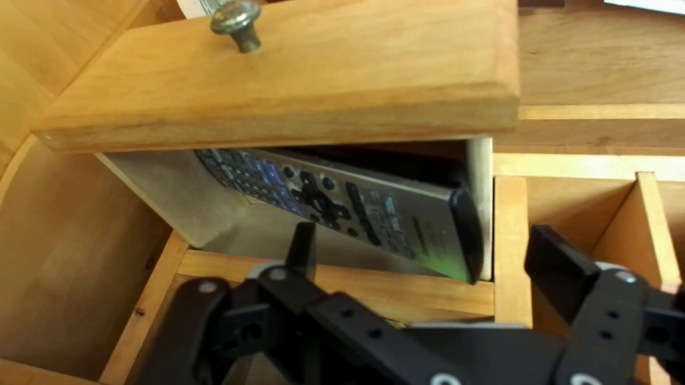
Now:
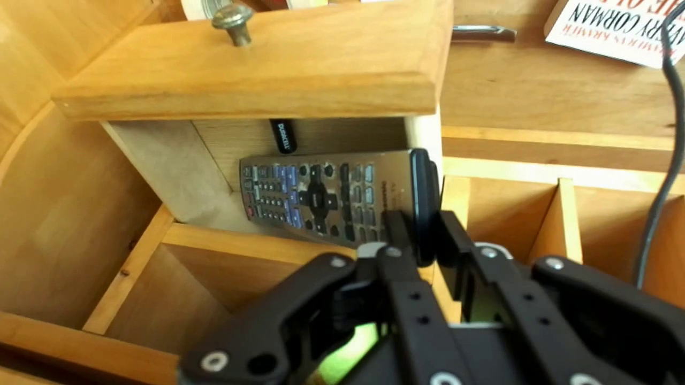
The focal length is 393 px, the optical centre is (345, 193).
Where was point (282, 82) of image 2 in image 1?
[307, 101]
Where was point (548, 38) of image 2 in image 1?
[606, 0]
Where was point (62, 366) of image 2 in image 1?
out of view
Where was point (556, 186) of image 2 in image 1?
[634, 182]
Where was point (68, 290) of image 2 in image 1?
[86, 323]
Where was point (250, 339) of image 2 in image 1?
on the gripper
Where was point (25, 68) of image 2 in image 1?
[7, 87]
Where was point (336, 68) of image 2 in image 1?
[378, 78]
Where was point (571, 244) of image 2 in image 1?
[664, 256]
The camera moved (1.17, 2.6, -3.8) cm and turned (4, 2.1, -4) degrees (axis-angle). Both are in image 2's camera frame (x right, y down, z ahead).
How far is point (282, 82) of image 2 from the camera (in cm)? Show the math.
Match in image 1: (307, 101)
Lens distortion: small
Without the rotation = (307, 101) rotated by (-4, -2.1, 4) degrees = (299, 126)
Parallax in y = 126 - 82 = 44 px
Pixels from centre = 126 - 193 = -67 px
Depth = (focal length * move down - pixels from centre * move ahead) / parallax = (393 * 2.6 - (-67) * (-3.8)) / 44 = (1021.8 - 254.6) / 44 = 767.2 / 44 = 17.4 cm
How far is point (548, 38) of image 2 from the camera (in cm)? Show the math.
Match in image 1: (606, 0)
Lens distortion: small
Without the rotation = (606, 0) rotated by (-4, -2.1, 4) degrees = (590, 54)
Parallax in x = 590 - 548 = 42 px
Pixels from centre = 590 - 345 = 245 px
Depth = (focal length * move right - pixels from centre * move ahead) / parallax = (393 * 1.17 - 245 * (-3.8)) / 42 = (459.81 - (-931)) / 42 = 1390.81 / 42 = 33.1 cm
